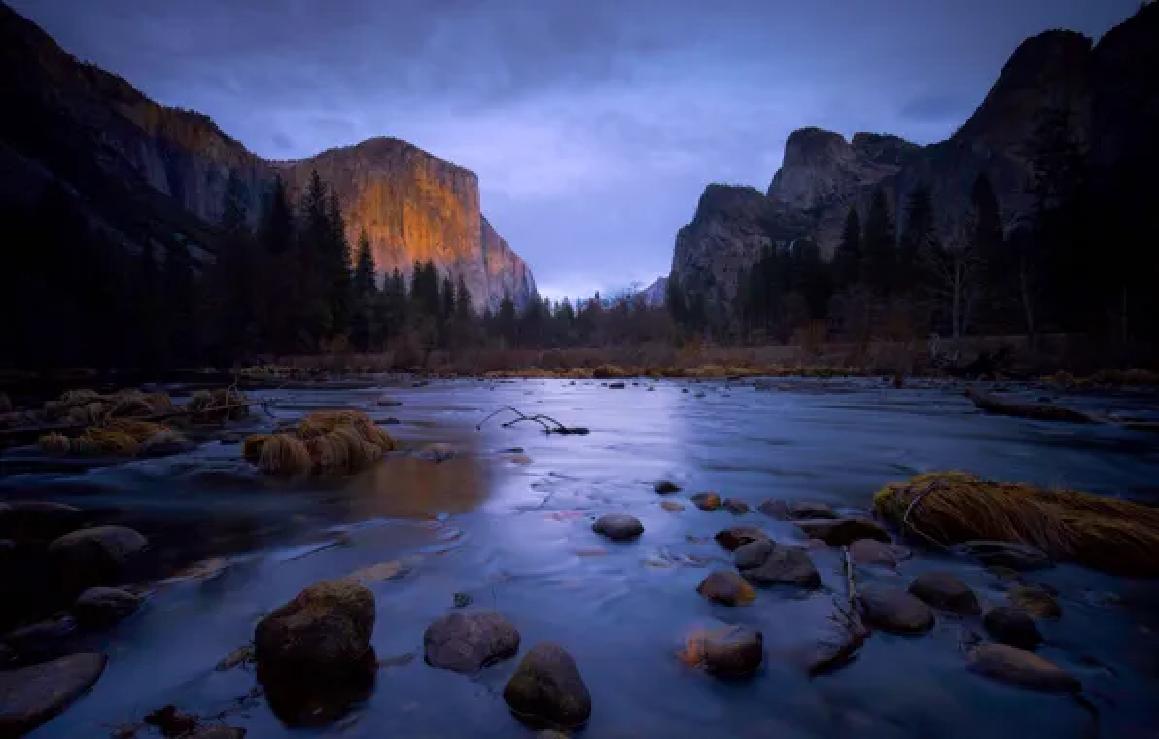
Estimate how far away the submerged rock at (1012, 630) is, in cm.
268.9
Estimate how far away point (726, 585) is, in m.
3.266
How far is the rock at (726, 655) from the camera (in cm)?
247.9
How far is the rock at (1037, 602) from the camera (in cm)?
309.2
